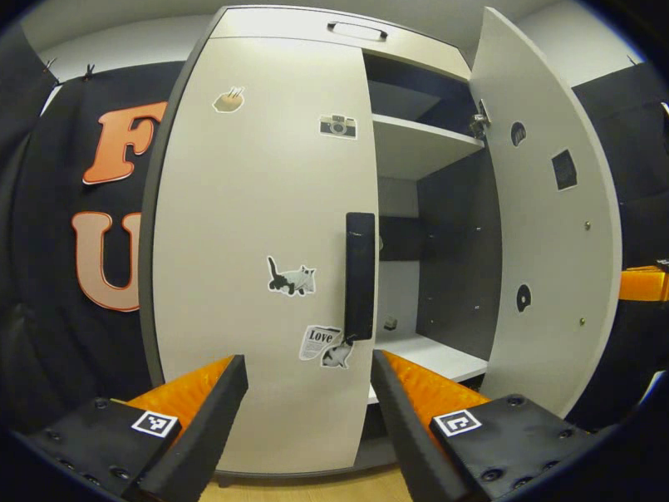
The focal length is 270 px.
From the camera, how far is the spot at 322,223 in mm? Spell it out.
two hundred eighty-four millimetres

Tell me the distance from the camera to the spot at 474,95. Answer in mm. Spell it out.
three hundred eighty-one millimetres

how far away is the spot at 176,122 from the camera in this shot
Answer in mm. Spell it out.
two hundred forty-one millimetres

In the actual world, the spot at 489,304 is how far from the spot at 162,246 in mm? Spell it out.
five hundred thirty-two millimetres

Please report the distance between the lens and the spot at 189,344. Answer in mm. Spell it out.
two hundred forty-three millimetres

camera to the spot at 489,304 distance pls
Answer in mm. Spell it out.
four hundred thirty-seven millimetres

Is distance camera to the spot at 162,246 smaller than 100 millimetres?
no

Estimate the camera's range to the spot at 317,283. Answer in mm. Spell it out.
two hundred eighty-one millimetres

